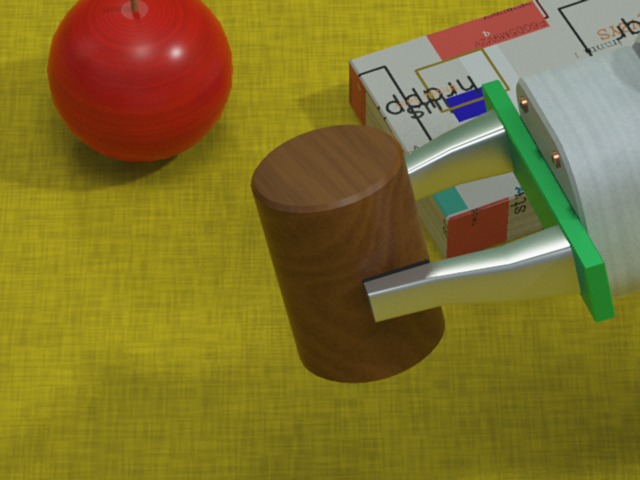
(1) Report the depth value at the spot at (x=33, y=343).
Solution: It's roughly 0.925 meters from the lens.
(2) What depth does the camera see the cylinder at (x=340, y=241) at?
Solution: About 0.729 meters.
(3) Is the spot at (x=402, y=135) more than 0.4 meters from where the picture was taken?
Solution: Yep.
(4) How much distance separates the camera from the spot at (x=600, y=470)?
Solution: It's roughly 0.887 meters from the lens.
(5) Is the spot at (x=616, y=67) farther from the camera than the spot at (x=53, y=71), or is it the other way around?
Solution: The more distant is the spot at (x=53, y=71).
